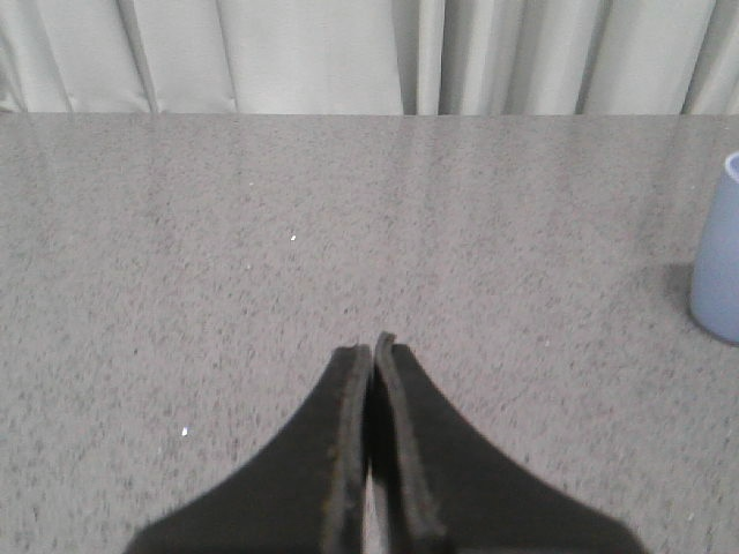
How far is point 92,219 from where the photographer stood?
449 millimetres

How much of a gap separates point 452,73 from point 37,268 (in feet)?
1.622

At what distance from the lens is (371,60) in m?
0.638

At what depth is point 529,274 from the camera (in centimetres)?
40.8

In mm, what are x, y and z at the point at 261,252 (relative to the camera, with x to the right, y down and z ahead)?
(-81, 1, 420)

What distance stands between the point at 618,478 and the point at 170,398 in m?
0.227

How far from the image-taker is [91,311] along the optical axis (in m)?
0.358

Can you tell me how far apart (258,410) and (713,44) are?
0.691m

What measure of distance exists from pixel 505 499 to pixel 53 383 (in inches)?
12.12

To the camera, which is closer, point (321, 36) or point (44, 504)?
point (44, 504)

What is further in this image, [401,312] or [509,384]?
[401,312]

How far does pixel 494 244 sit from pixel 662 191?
7.86 inches

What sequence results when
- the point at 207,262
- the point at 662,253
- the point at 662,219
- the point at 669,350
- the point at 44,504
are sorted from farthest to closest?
the point at 662,219
the point at 662,253
the point at 207,262
the point at 669,350
the point at 44,504

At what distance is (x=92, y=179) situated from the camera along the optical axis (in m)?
0.508

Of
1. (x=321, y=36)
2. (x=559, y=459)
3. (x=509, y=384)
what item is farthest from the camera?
(x=321, y=36)

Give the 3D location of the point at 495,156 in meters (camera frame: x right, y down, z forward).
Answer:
(0.129, -0.097, 0.581)

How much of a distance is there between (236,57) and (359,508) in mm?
625

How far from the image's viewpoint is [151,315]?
0.356 meters

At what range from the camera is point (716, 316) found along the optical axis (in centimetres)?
35.0

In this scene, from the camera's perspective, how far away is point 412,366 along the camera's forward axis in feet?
0.354

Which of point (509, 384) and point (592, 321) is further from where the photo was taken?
point (592, 321)

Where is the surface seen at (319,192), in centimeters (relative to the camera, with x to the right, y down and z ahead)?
(-4.6, -5.3, 50.4)

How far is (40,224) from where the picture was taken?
442 millimetres
